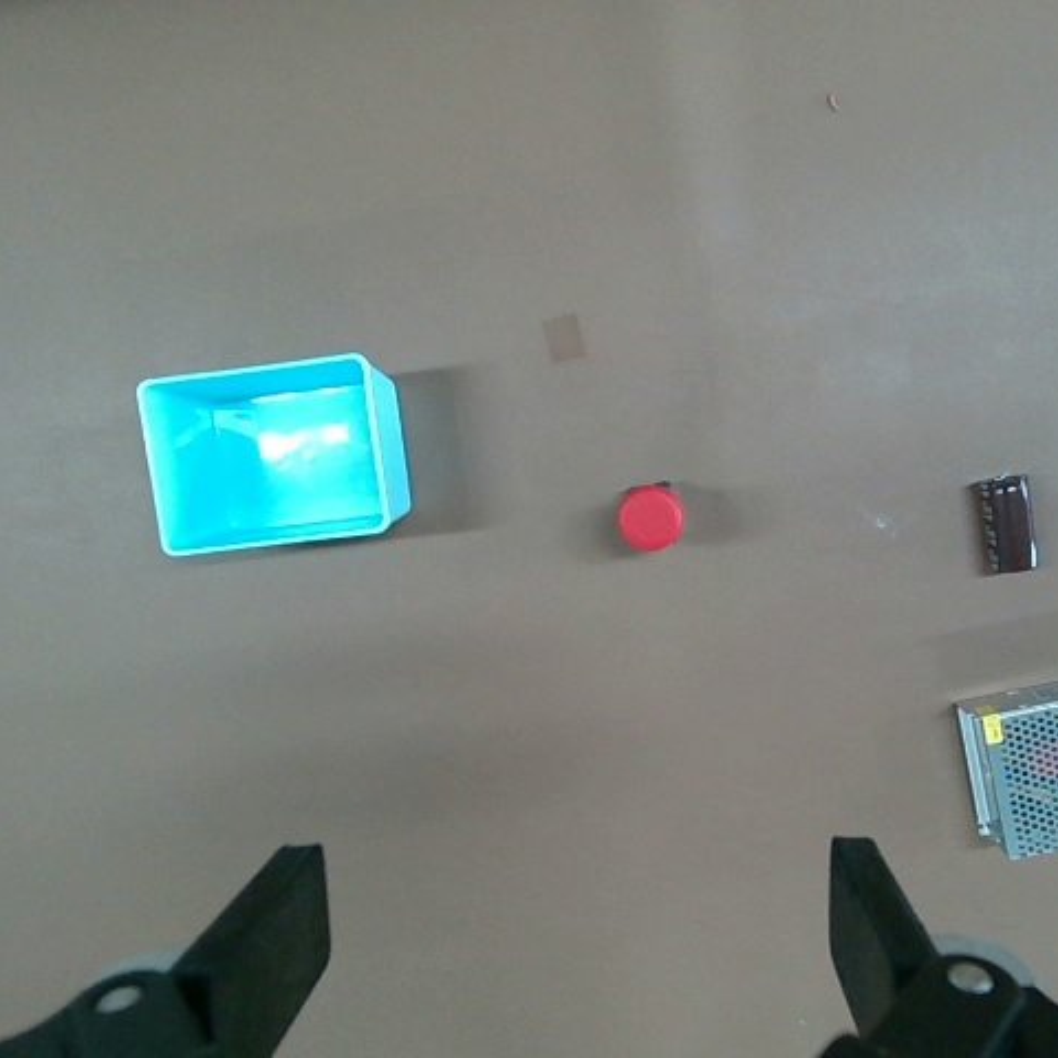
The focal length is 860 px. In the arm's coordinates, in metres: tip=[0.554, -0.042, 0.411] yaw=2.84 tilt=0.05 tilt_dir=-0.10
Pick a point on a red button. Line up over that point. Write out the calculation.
Red button: at (653, 516)
Going straight down, the gripper lands at: (655, 568)
Offset right in the image ≈ 0.001 m
Offset up in the image ≈ 0.041 m
Image right, in the arm's axes = (cos(yaw), sin(yaw)) = (cos(2.84), sin(2.84)) = (-0.955, 0.297)
Image up, in the arm's axes = (-sin(yaw), cos(yaw)) = (-0.297, -0.955)
Move = offset right × image right + offset up × image up = 0.001 × (-0.955, 0.297) + 0.041 × (-0.297, -0.955) = (-0.013, -0.039) m
Target = tip + move = (0.554, -0.042) + (-0.013, -0.039) = (0.541, -0.081) m
Length of the move = √((-0.013)² + (-0.039)²) = 0.041 m
Lined up before moving (within 0.02 m)? 0.041 ≥ 0.02, so no
